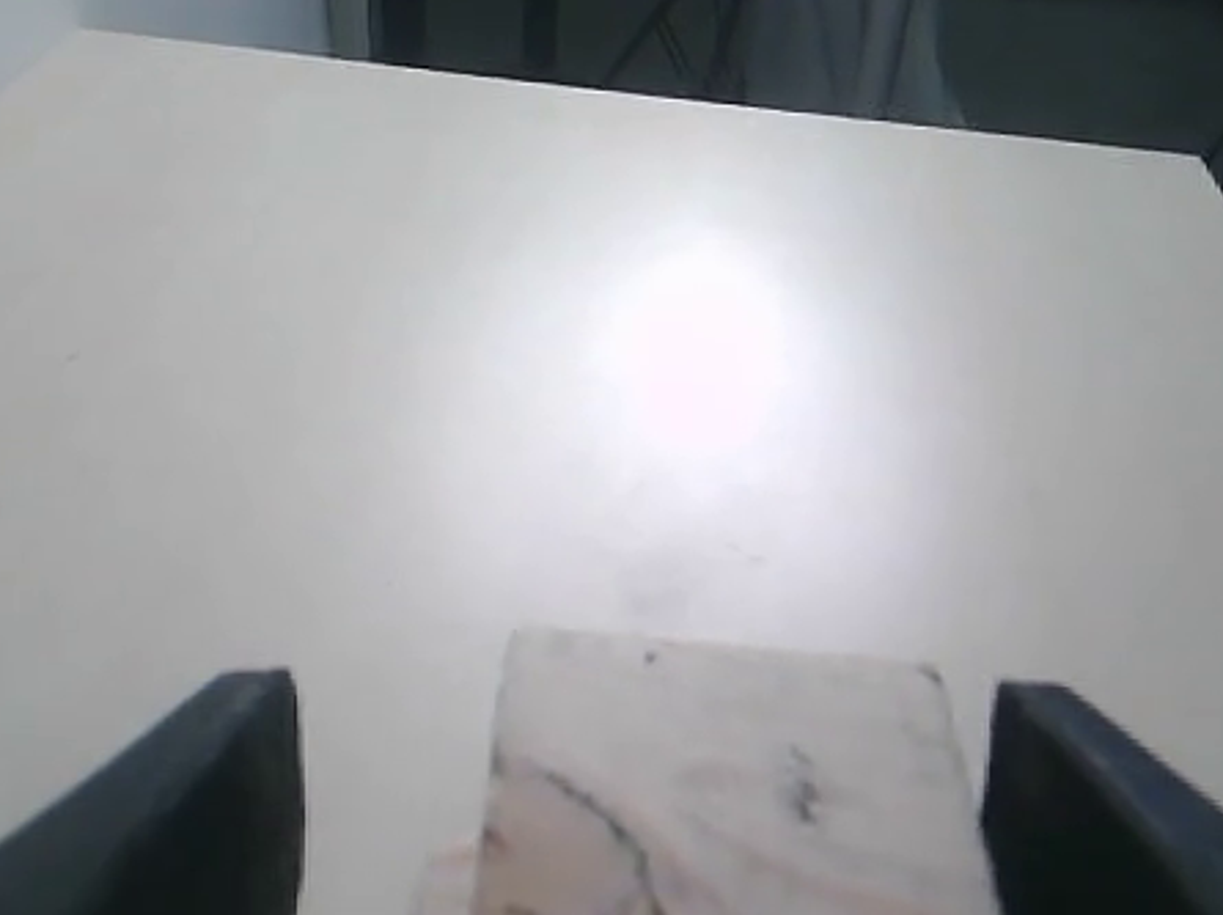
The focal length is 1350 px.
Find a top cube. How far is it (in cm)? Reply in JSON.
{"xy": [718, 858], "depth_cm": 10.2}
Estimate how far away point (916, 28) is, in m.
2.001
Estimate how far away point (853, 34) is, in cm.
213.9
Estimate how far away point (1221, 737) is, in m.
0.436
